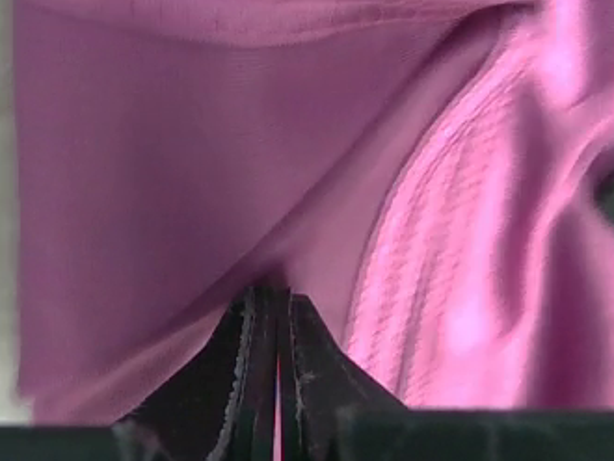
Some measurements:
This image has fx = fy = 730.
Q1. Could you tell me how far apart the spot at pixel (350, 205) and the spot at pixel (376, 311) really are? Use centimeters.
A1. 2.7 cm.

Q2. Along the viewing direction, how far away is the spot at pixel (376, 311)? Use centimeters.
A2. 15.9 cm.

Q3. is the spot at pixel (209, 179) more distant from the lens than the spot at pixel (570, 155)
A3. No.

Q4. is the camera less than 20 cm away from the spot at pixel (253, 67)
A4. Yes.

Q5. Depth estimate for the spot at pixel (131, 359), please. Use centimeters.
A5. 14.6 cm.

